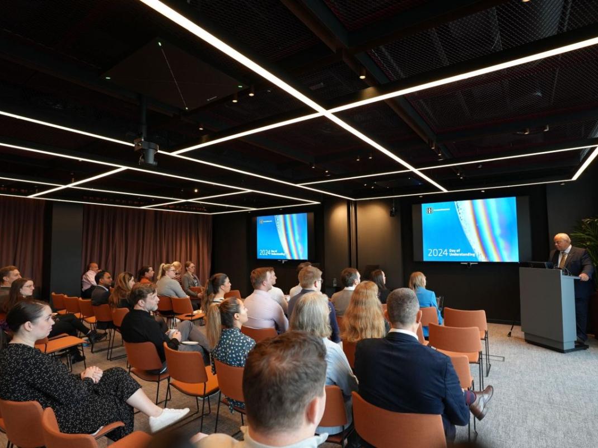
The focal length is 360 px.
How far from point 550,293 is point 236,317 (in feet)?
16.3

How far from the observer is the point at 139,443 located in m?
1.54

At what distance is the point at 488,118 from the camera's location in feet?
14.3

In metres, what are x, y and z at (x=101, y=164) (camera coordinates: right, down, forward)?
(-2.91, -0.88, 5.37)

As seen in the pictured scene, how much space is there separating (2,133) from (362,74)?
16.0ft

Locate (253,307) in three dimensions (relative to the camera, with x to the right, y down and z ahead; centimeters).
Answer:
(-48, 88, 378)

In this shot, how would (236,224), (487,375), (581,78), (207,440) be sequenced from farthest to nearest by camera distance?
(236,224)
(487,375)
(581,78)
(207,440)

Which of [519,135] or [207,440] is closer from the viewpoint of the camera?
[207,440]

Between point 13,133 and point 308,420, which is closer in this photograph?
point 308,420

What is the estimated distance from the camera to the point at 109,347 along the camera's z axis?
560 cm

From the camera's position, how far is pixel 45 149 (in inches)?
177

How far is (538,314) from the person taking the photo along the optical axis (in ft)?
18.0

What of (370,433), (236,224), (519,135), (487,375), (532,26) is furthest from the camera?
(236,224)

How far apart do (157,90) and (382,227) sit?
699cm

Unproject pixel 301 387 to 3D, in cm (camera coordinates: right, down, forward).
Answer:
(1, 47, 104)

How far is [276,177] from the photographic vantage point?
651 centimetres

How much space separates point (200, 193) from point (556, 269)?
279 inches

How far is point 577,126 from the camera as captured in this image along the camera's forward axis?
4603 millimetres

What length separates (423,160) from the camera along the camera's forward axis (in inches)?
255

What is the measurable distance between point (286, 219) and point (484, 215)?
5.48 metres

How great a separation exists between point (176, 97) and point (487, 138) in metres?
4.38

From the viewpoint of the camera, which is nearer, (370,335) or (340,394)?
(340,394)

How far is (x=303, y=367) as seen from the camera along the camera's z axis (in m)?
1.05
